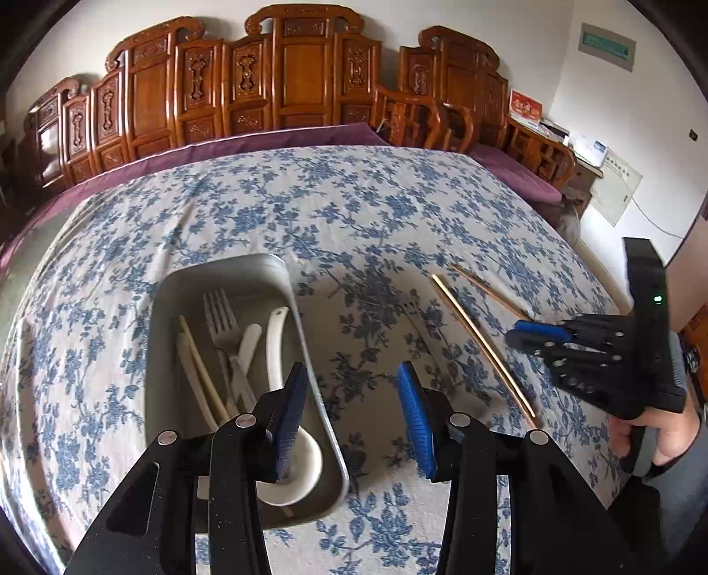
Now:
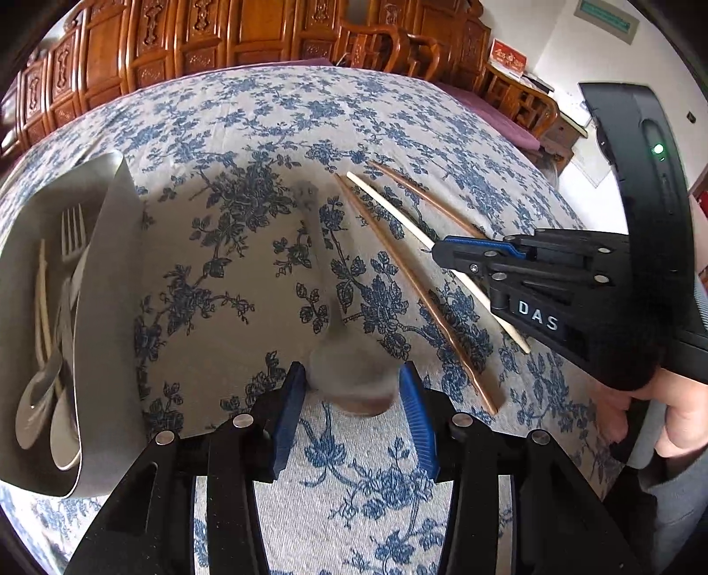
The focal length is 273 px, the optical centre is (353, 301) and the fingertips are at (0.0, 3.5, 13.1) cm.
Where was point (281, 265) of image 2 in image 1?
[412, 352]
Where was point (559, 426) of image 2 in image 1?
[580, 441]
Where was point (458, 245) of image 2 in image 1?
[525, 334]
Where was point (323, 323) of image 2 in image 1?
[443, 388]
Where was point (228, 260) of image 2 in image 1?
[377, 349]
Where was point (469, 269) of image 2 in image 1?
[533, 352]
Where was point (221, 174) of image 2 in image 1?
[347, 275]
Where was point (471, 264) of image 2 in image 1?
[536, 349]
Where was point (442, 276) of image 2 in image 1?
[504, 351]
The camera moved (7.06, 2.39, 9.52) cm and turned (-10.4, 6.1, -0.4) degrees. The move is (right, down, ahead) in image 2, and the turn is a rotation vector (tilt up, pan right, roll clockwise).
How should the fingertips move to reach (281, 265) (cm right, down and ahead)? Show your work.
Match in image 1: (412, 352)
Lens distortion: small
With the camera's turn undone = (412, 352) rotated by (10.4, -6.1, 0.4) degrees = (381, 302)
Shift in x = 381 - 281 = 100 px
Pixels from centre = 381 - 353 = 28 px
Depth = (focal length * move right - pixels from centre * move ahead) / shift = (273 * 7.06 - 28 * 9.52) / 100 = (1927.38 - 266.56) / 100 = 1660.82 / 100 = 16.6 cm
Right of the camera: about -4.6 cm
Down from the camera: about -2.3 cm
Offset = (right, down, depth) - fingertips = (-4.6, -2.3, 16.6) - (0.0, 3.5, 13.1) = (-4.6, -5.8, 3.5) cm
Would the fingertips close on that exact spot? no
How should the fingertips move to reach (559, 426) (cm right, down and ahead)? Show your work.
Match in image 1: (580, 441)
Lens distortion: too large to triangulate
Depth by eye: about 13.7 cm
Right of the camera: about 14.7 cm
Down from the camera: about 8.9 cm
Offset = (right, down, depth) - fingertips = (14.7, 8.9, 13.7) - (0.0, 3.5, 13.1) = (14.7, 5.4, 0.6) cm
Would the fingertips close on that exact spot? no
